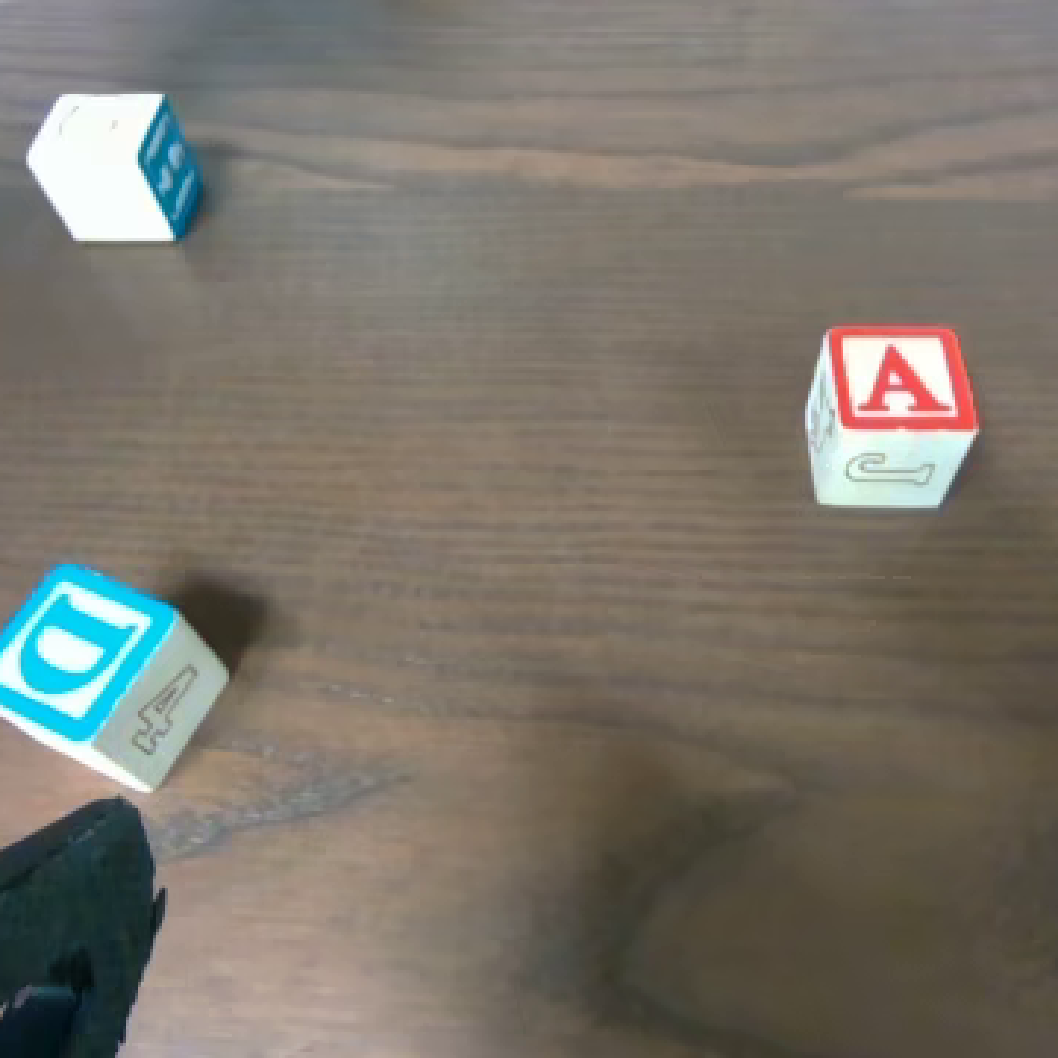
Select false or true: the cube at [891, 424] is to the right of the block at [101, 677].
A. false
B. true
B
Which way should I slide the picture under the crop box to centre the block at [101, 677], left or right?
A. right
B. left
A
If you scatter-plot the objects' pixel coordinates on matplotlib's default y-up axes without inverting them, which of the block at [101, 677] or the cube at [891, 424] is plotted lower?
A. the block
B. the cube
B
If you cropped rows off the top of the photo one at a time, which of the block at [101, 677] or the cube at [891, 424] would disappear first?
A. the cube
B. the block
A
